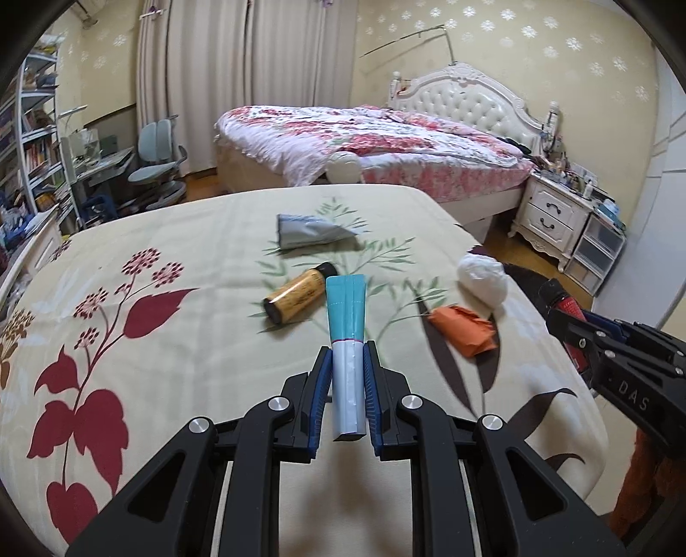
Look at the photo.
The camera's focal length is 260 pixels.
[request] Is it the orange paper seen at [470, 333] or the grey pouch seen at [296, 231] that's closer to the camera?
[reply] orange paper
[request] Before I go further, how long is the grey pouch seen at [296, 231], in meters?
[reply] 0.083
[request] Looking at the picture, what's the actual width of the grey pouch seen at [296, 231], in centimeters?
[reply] 2.9
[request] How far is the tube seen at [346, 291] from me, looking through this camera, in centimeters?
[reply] 14.8
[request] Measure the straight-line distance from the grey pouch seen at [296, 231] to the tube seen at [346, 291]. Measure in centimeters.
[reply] 13.9
